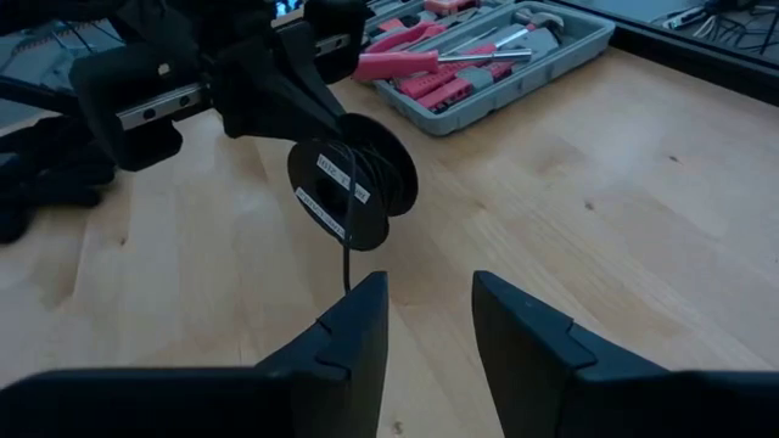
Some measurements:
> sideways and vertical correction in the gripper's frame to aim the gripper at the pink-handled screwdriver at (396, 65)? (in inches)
Left by 0.3 in and up by 2.5 in
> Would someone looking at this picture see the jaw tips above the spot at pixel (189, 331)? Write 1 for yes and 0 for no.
1
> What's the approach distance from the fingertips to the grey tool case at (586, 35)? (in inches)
About 12.3 in
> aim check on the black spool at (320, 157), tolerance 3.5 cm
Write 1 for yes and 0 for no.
0
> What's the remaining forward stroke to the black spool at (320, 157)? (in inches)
About 4.4 in
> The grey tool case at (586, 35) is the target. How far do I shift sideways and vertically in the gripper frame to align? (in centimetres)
Right by 17.2 cm and up by 9.0 cm
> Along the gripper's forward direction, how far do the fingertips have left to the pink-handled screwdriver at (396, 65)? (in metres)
About 0.297 m
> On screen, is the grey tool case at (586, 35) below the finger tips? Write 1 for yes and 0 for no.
0
